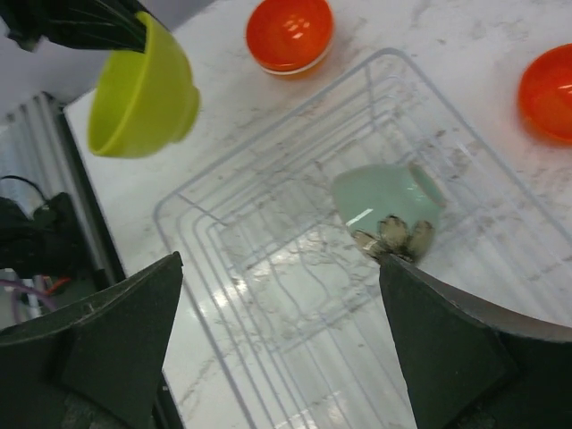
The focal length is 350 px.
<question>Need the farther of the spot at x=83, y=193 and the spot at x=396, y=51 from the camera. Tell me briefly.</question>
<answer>The spot at x=83, y=193 sits farther back.</answer>
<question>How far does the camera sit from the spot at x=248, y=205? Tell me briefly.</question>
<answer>Somewhere near 0.469 metres.</answer>
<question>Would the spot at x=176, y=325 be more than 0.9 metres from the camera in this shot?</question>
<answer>No</answer>
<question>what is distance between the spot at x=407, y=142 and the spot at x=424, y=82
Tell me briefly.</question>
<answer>Close to 0.085 metres.</answer>
